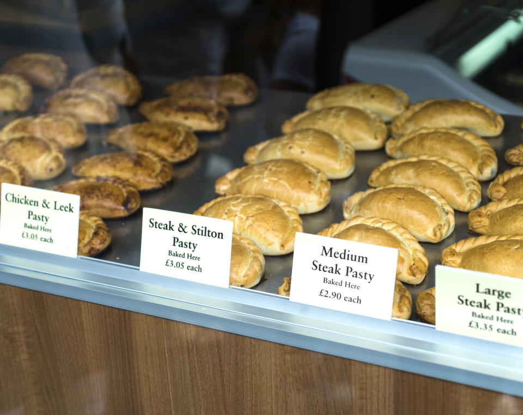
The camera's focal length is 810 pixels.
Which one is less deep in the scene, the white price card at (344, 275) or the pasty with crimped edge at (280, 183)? the white price card
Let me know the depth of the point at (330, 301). 935 mm
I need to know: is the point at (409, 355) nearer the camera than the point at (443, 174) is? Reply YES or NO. YES
